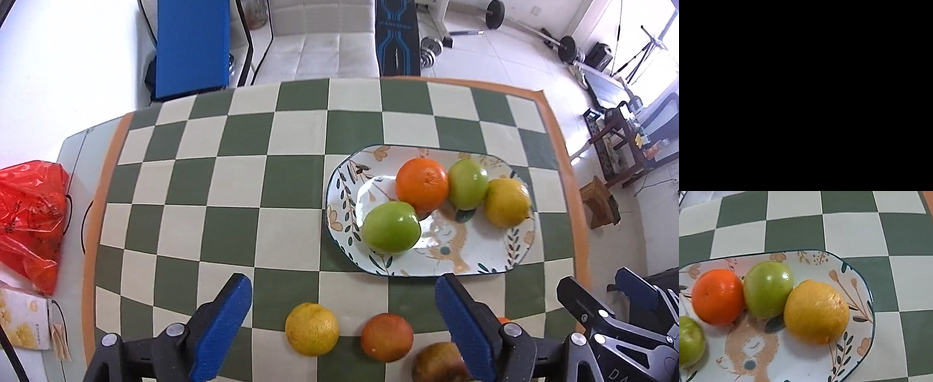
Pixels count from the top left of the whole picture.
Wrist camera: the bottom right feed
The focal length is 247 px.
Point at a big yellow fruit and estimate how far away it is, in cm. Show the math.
Location: (816, 311)
Opposite edges: (786, 301), (847, 325)
Apparent size = sqrt((847 - 786)^2 + (325 - 301)^2) = 66 px
Actual size ≈ 5.9 cm
Distance = focal length * actual size / apparent size = 247 * 5.9 / 66 = 22.1 cm
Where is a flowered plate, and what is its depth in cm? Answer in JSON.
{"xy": [779, 376], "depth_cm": 24.0}
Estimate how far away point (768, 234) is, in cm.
30.7
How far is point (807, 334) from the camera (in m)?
0.22
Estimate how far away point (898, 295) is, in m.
0.27
